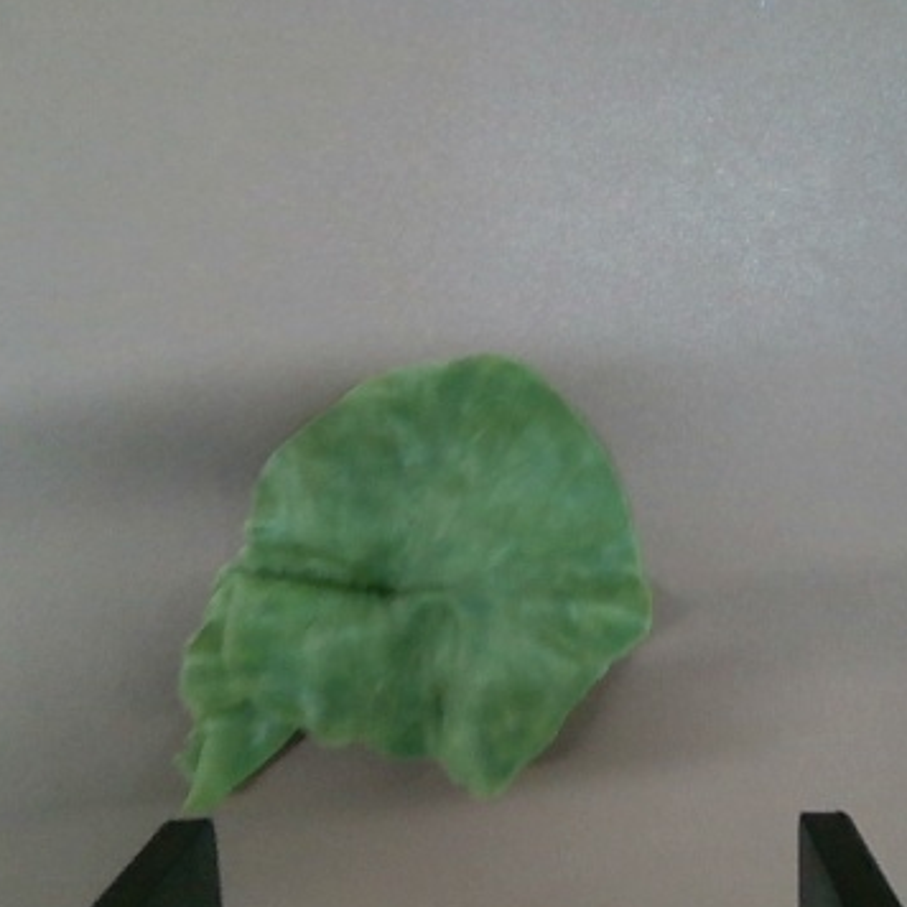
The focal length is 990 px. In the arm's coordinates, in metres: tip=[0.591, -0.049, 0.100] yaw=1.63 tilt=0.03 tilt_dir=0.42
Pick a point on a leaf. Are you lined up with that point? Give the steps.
Leaf: pixel (431, 587)
Spot straight below the gripper: (527, 643)
Error right in the image: about -0.025 m
Error up in the image: about 0.015 m
Image right, in the arm's axes = (cos(yaw), sin(yaw)) = (cos(1.63), sin(1.63)) = (-0.059, 0.998)
Image up, in the arm's axes = (-sin(yaw), cos(yaw)) = (-0.998, -0.059)
Move = error right * image right + error up * image up = -0.025 * (-0.059, 0.998) + 0.015 * (-0.998, -0.059) = (-0.013, -0.026) m
Goal = tip + move = (0.591, -0.049) + (-0.013, -0.026) = (0.578, -0.075) m
Length of the move = sqrt((-0.013)^2 + (-0.026)^2) = 0.029 m
Lined up (within 0.02 m)? 0.029 >= 0.02, so no
